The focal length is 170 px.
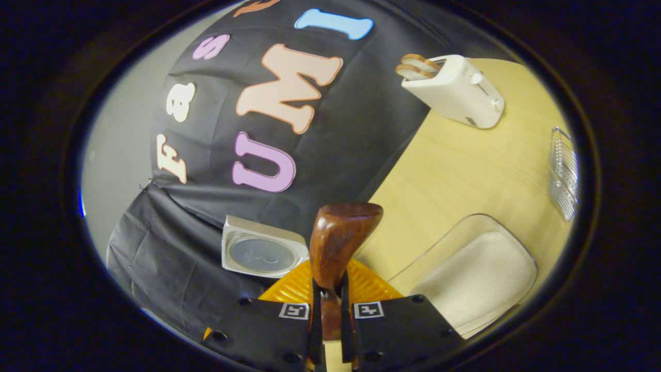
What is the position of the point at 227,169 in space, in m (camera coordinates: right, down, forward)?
(-0.464, -0.107, 0.648)

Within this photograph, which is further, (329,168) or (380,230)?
(329,168)

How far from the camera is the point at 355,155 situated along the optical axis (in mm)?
643

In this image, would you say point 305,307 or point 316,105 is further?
point 316,105

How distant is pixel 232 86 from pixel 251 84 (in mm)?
99

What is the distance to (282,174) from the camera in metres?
0.678

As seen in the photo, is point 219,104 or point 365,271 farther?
point 219,104

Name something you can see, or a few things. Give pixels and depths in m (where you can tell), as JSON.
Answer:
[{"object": "wooden spoon", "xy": [338, 243], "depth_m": 0.079}, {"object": "tabletop", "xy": [465, 165], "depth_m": 0.290}, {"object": "chopstick holder", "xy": [563, 173]}]

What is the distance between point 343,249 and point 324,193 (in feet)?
2.134

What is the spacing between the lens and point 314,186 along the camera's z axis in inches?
28.02

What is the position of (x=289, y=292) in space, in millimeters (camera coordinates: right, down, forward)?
(-25, 72, 82)

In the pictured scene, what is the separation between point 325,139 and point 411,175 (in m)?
0.351

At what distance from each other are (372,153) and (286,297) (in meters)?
0.639

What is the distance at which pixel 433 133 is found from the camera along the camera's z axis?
0.429 metres

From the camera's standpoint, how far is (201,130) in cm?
54.0

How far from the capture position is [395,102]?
0.507m

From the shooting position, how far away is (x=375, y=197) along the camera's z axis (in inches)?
24.31

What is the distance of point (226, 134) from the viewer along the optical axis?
567mm
